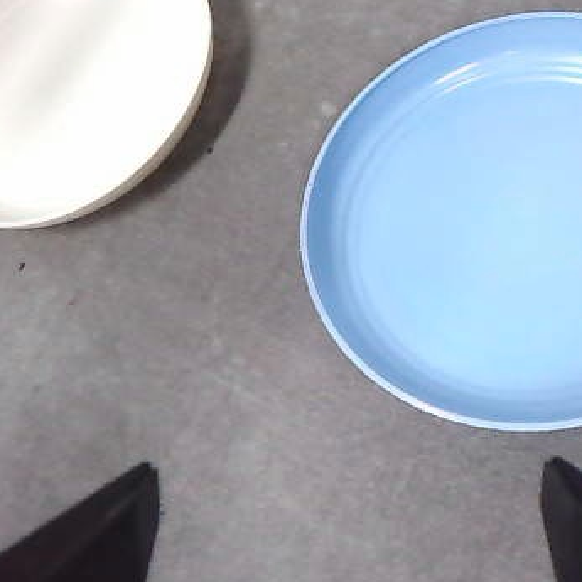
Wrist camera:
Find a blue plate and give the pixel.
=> (542, 218)
